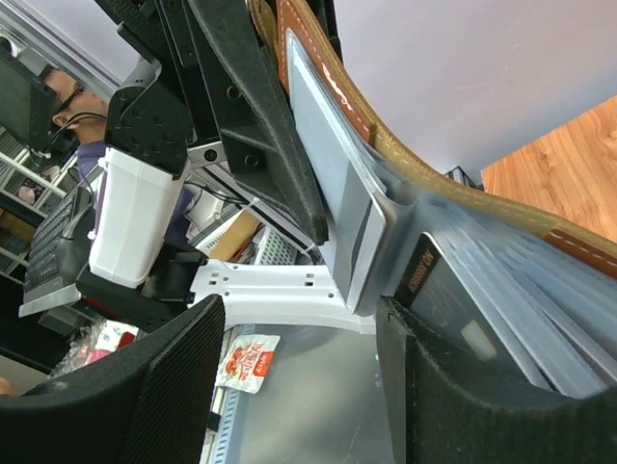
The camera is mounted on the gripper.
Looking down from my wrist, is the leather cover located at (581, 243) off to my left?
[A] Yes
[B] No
[B]
